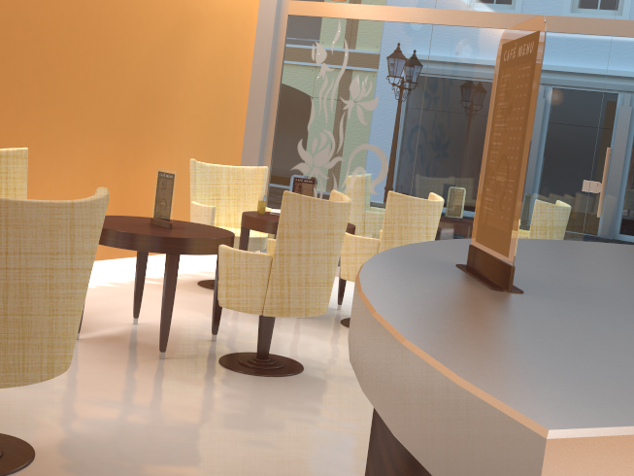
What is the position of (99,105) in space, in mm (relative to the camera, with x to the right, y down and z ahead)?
(-1700, -1041, 6873)

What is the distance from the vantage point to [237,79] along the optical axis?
851 centimetres

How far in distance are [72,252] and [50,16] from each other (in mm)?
3819

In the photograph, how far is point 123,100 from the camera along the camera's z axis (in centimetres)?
711

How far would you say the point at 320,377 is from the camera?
4.79 m

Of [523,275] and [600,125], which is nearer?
[523,275]

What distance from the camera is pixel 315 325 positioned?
6.10m

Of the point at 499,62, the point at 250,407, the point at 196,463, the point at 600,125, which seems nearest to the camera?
the point at 499,62

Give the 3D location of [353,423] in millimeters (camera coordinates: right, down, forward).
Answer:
(175, 869, 4065)

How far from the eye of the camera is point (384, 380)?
913 millimetres

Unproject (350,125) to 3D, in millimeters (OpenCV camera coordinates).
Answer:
(331, -1088, 8329)

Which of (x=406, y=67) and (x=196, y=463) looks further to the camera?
(x=406, y=67)

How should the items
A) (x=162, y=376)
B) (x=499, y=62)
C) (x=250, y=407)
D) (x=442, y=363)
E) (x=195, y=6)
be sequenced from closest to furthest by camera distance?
1. (x=442, y=363)
2. (x=499, y=62)
3. (x=250, y=407)
4. (x=162, y=376)
5. (x=195, y=6)

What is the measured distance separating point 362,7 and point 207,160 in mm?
2092

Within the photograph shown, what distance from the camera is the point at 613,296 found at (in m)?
1.35

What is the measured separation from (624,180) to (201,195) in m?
3.59

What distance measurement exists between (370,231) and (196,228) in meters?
3.31

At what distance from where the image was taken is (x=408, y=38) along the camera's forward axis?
802 cm

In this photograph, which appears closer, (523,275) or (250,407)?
(523,275)

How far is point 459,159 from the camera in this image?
784 cm

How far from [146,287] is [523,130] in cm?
580

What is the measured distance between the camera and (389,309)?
102 centimetres

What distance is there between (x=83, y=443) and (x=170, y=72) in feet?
15.4
